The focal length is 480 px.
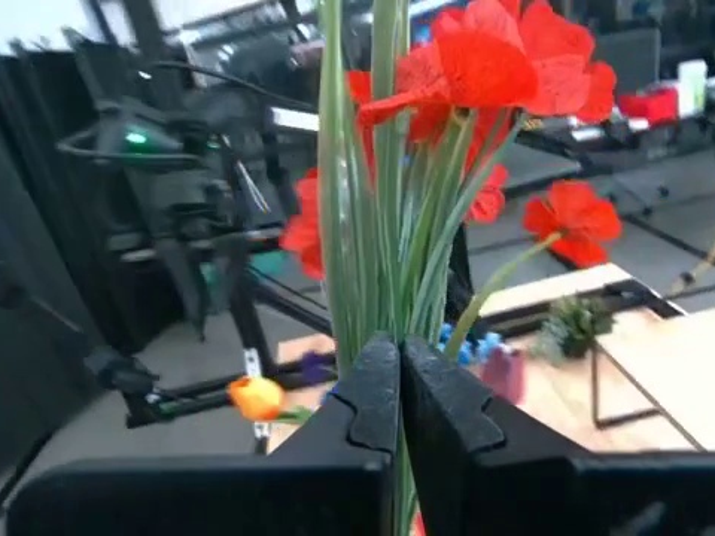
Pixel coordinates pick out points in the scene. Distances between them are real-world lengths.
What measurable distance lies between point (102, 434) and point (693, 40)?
4387 millimetres

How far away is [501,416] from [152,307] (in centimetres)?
331.8

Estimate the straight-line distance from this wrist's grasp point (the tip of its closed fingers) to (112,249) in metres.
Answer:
0.465

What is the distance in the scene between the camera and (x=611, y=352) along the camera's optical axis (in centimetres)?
58.4

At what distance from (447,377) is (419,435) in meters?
0.012

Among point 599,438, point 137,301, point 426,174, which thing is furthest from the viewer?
point 137,301

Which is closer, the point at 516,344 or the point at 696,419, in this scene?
the point at 696,419

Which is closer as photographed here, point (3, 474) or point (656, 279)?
point (3, 474)

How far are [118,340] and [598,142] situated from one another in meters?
2.838

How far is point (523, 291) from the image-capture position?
1.025m

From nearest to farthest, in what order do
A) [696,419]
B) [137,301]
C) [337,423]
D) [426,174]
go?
[337,423]
[426,174]
[696,419]
[137,301]

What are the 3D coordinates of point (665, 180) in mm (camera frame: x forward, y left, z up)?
(3576, -2310, 654)

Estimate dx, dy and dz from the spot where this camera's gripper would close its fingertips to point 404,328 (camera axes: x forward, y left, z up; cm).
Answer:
(1.4, -0.1, 0.3)

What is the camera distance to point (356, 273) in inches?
4.86

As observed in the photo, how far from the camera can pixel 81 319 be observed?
8.098ft

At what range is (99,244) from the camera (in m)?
2.684

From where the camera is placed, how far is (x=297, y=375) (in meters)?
0.918

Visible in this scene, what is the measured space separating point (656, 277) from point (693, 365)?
2307 mm

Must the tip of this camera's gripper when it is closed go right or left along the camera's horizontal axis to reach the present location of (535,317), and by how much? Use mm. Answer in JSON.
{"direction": "right", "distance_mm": 331}

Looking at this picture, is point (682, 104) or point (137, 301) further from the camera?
point (137, 301)

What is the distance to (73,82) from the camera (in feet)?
8.078

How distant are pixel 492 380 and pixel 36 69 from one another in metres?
2.732

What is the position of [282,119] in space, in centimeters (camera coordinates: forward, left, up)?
(59.1, 9.2, 18.2)

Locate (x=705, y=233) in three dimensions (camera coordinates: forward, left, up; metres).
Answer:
(2.777, -2.032, 0.204)

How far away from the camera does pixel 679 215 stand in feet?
10.015

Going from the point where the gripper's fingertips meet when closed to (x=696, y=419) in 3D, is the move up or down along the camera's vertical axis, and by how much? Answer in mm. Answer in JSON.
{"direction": "down", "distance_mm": 131}

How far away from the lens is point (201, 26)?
299.5 cm
